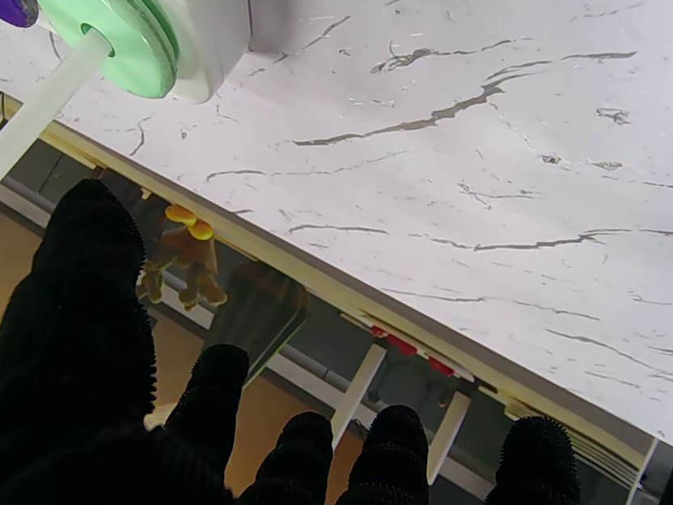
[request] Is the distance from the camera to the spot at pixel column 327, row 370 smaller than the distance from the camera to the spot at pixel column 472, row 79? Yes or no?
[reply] No
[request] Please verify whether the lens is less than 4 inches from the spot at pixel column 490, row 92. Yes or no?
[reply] No
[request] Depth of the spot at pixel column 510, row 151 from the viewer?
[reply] Along the camera's viewing axis, the spot at pixel column 510, row 151 is 7.0 inches out.
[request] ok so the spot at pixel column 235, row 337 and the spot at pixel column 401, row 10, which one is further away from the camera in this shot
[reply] Measured from the camera, the farther of the spot at pixel column 235, row 337 and the spot at pixel column 401, row 10 is the spot at pixel column 235, row 337.
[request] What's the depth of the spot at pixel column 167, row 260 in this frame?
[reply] The distance between the lens and the spot at pixel column 167, row 260 is 26.5 inches.
